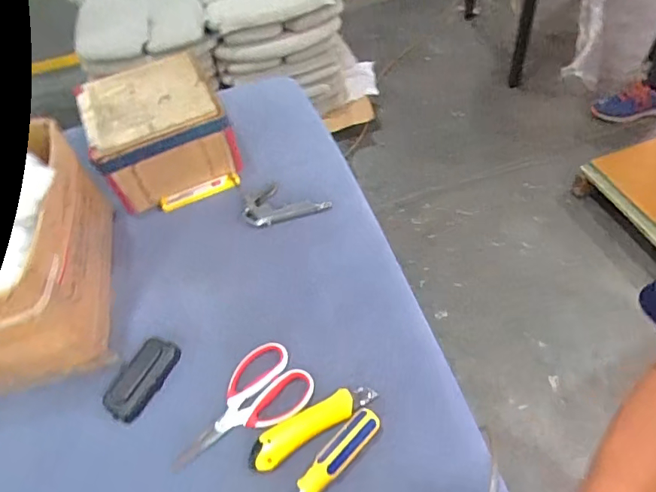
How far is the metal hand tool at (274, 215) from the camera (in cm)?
79.0
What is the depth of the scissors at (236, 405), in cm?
58.5
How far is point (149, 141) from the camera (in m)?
0.77
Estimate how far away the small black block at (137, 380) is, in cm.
62.8
